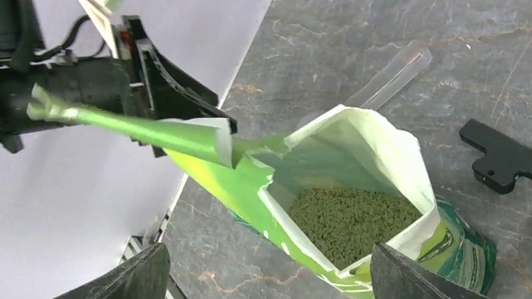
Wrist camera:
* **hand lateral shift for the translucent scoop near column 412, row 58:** right 153 mm
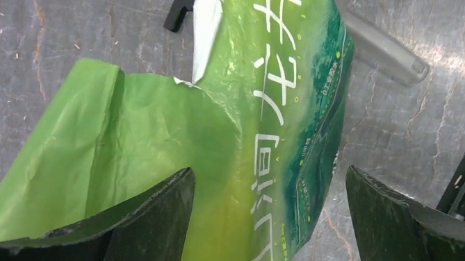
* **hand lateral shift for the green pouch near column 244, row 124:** left 13 mm
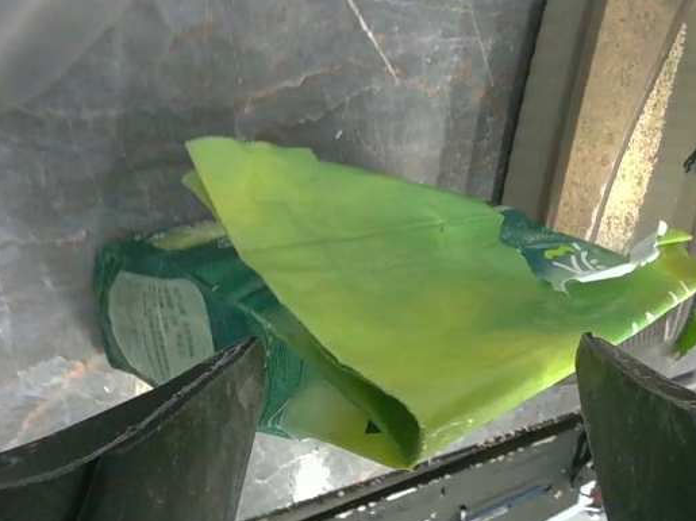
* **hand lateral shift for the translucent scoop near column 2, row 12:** left 165 mm
